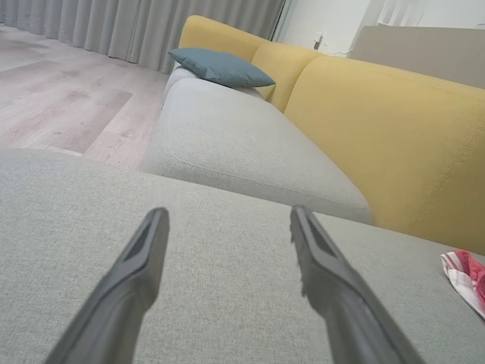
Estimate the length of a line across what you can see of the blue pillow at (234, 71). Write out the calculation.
True span ≈ 64.1 cm
Endpoints: (169, 51), (273, 84)
Apparent span = √((273 − 169)² + (84 − 51)²) = 109 px
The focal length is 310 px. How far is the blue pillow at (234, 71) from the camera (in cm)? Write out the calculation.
Distance from the camera = focal length × true span ÷ apparent span = 310 × 64.1 ÷ 109 = 182.3 cm
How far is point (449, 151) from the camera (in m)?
0.678
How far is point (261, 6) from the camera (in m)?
3.416
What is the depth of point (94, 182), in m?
0.407
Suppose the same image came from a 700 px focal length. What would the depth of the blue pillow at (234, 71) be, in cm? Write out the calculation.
Distance from the camera = focal length × true span ÷ apparent span = 700 × 64.1 ÷ 109 = 411.7 cm
